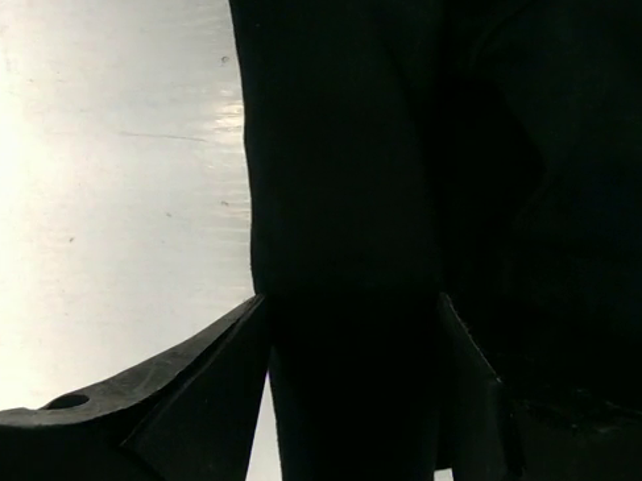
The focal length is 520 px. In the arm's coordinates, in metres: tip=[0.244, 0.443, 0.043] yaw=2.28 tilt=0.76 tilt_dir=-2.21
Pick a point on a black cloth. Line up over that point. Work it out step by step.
Black cloth: at (353, 331)
Spot straight below the gripper: (352, 311)
Offset right in the picture ~ 0.002 m
Offset up in the picture ~ -0.003 m
Picture right, in the arm's axes = (cos(yaw), sin(yaw)) = (cos(2.28), sin(2.28)) = (-0.651, 0.759)
Picture up, in the arm's axes = (-sin(yaw), cos(yaw)) = (-0.759, -0.651)
Move = offset right * picture right + offset up * picture up = 0.002 * (-0.651, 0.759) + (-0.003) * (-0.759, -0.651) = (0.001, 0.003) m
Goal = tip + move = (0.244, 0.443) + (0.001, 0.003) = (0.245, 0.446) m
Distance to move = sqrt(0.001**2 + 0.003**2) = 0.003 m
Lined up before the move (within 0.02 m)? 0.003 < 0.02, so yes
